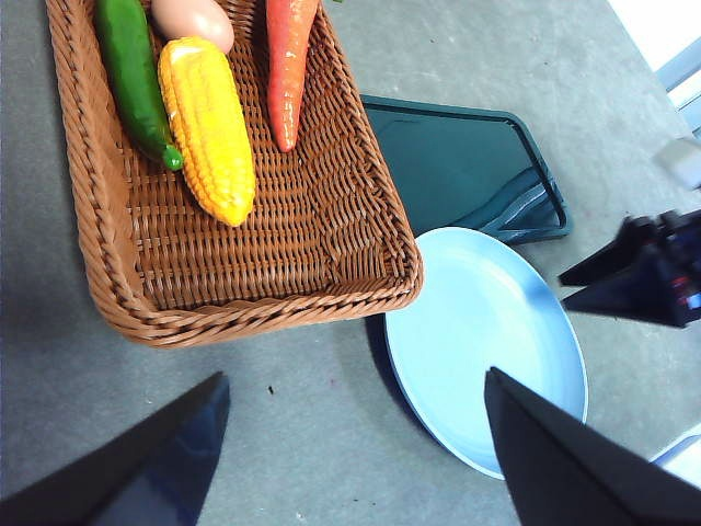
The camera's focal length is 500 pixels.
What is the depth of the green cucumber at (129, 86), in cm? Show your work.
Actual size ~ 2.7 cm
Endpoints: (113, 91), (156, 80)
Size in the image = sqrt((156 - 113)**2 + (91 - 80)**2) = 44 px
Distance = focal length * actual size / size in the image = 500 * 2.7 / 44 = 30.7 cm
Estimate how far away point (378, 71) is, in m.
0.52
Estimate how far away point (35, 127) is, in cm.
31.2
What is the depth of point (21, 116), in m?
0.31
